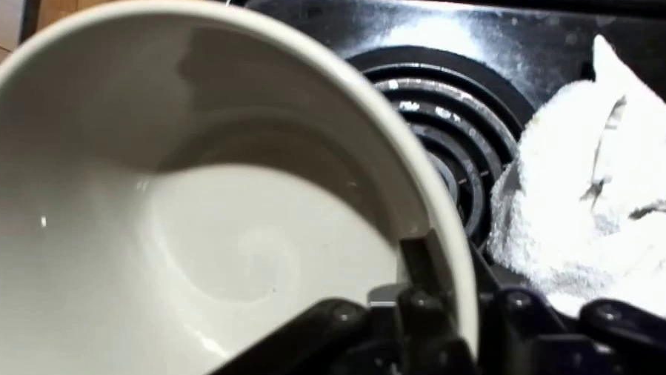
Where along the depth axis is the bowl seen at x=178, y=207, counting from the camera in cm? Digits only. 20.4
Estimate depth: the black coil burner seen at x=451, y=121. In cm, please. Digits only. 32.5
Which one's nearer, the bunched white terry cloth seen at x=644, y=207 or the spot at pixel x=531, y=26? bunched white terry cloth seen at x=644, y=207
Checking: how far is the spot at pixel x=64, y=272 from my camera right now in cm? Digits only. 17.9
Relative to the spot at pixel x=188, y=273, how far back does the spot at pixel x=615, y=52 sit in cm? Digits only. 10.8
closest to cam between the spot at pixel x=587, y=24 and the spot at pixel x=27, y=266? spot at pixel x=27, y=266
